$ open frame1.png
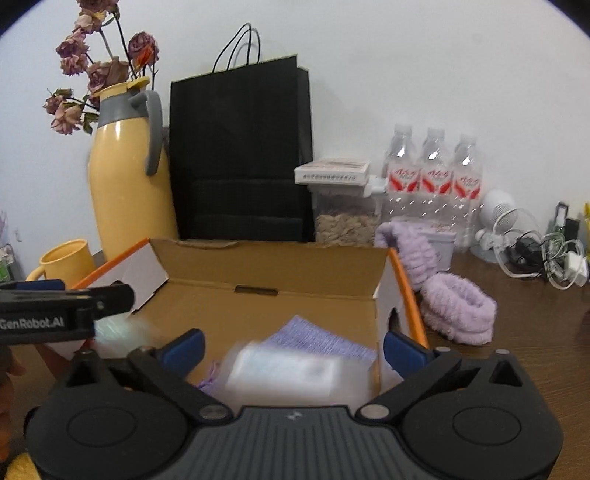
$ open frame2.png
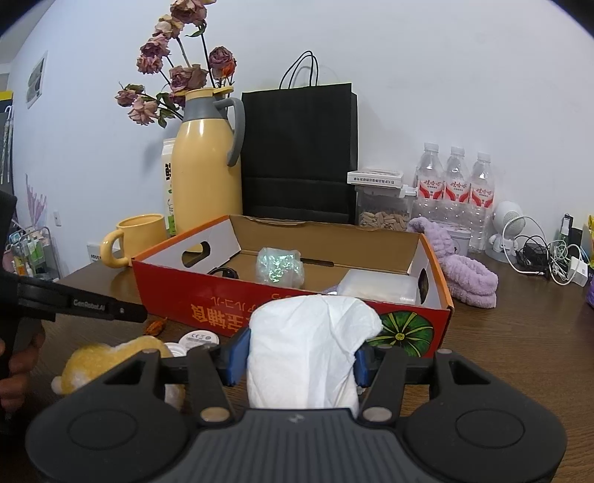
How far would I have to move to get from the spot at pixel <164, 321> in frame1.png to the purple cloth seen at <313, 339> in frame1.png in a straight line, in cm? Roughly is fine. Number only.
18
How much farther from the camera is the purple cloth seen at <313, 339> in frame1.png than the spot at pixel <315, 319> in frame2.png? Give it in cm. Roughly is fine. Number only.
14
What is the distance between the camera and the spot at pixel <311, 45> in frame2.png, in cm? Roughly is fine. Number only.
51
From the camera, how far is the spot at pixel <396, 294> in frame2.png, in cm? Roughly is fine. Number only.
27
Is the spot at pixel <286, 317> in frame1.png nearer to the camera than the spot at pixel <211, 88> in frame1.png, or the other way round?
spot at pixel <286, 317> in frame1.png
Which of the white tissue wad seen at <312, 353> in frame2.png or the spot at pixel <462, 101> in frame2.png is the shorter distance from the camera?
white tissue wad seen at <312, 353> in frame2.png
